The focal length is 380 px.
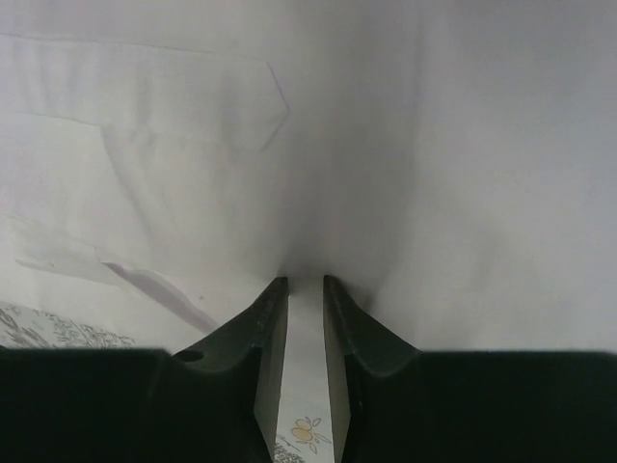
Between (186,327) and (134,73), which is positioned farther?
(186,327)

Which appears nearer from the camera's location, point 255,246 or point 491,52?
point 491,52

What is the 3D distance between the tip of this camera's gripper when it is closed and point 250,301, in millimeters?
33

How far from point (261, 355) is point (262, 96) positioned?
0.08 meters

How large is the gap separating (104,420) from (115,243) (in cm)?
16.4

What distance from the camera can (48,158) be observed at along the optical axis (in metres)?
0.16

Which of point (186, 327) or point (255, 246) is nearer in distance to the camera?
point (255, 246)

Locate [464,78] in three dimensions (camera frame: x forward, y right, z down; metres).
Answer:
(0.099, 0.041, -0.041)

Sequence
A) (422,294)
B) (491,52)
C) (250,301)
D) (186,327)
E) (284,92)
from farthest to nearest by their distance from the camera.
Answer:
1. (186,327)
2. (250,301)
3. (422,294)
4. (284,92)
5. (491,52)

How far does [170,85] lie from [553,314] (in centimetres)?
15.1

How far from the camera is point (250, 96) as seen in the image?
0.12 metres

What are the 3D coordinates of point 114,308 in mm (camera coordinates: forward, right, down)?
(207, -107, 40)

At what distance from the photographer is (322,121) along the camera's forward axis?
117 millimetres

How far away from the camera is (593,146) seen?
9.8cm

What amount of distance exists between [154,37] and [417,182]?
0.10m

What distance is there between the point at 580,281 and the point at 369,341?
8.1 centimetres

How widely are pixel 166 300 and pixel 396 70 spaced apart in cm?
15.0

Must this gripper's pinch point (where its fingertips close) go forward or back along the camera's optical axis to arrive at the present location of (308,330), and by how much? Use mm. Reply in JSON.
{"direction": "forward", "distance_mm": 19}

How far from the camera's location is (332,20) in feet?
0.33

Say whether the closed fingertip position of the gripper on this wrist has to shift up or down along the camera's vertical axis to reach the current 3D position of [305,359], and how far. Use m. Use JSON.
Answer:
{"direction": "down", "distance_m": 0.040}

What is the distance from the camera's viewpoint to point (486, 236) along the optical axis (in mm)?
120

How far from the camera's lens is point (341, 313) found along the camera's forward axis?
102 millimetres

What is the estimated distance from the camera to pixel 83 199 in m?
0.17

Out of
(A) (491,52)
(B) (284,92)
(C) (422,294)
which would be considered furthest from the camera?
(C) (422,294)

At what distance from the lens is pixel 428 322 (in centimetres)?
14.6

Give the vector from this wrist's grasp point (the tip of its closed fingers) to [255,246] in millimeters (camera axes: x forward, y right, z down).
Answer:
(3, -20, -15)

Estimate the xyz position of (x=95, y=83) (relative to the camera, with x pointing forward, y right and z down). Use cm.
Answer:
(13.3, -7.6, -5.4)
